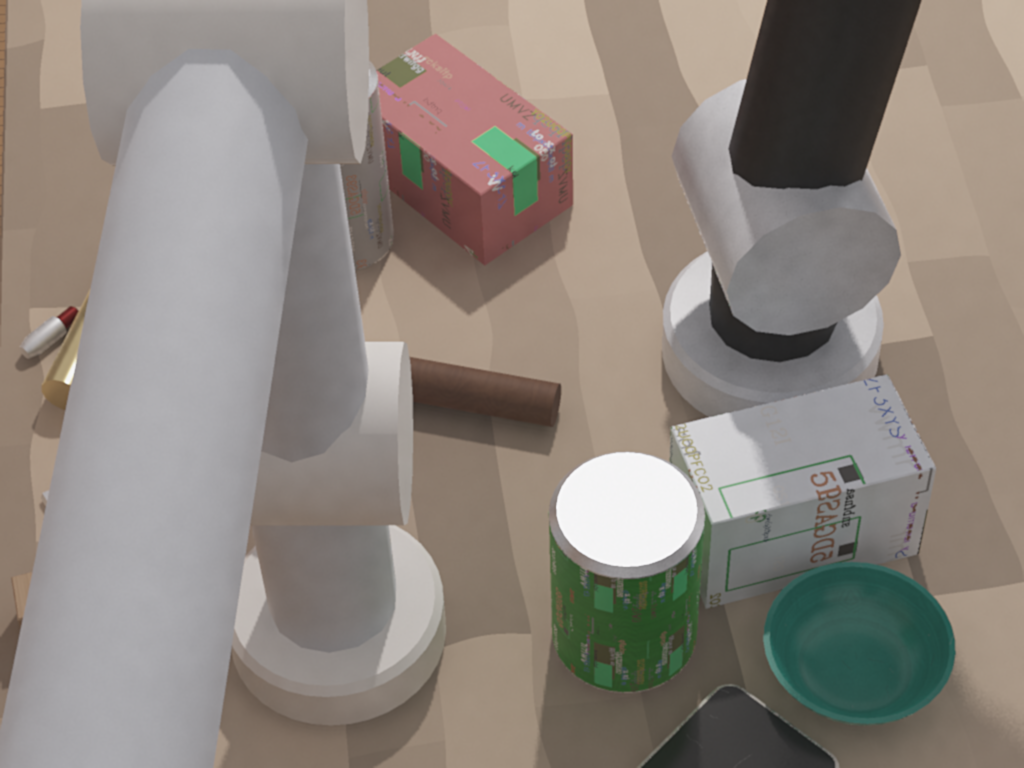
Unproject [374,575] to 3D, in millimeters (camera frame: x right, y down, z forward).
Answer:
(-66, 92, 1042)

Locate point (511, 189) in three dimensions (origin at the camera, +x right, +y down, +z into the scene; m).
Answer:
(0.000, -0.112, 1.252)

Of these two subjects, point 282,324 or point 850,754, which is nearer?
point 282,324

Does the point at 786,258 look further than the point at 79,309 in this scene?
No

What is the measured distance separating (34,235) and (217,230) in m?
0.626

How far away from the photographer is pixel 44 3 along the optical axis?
144.1 centimetres

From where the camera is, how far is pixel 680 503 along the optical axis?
1.031 meters

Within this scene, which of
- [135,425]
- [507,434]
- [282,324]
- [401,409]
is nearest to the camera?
[135,425]

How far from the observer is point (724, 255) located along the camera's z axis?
3.611ft

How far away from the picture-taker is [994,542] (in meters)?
1.145

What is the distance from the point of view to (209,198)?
71.6 cm

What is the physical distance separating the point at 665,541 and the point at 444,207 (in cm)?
33.4

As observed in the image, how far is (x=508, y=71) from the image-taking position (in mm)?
1386

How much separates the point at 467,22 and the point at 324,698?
1.740 ft

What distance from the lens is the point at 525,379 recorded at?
1.193 metres

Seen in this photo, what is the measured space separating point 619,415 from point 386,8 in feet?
1.223

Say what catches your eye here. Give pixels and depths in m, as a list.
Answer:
- can (625, 570): 1.009 m

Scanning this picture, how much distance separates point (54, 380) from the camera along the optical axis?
1200 mm
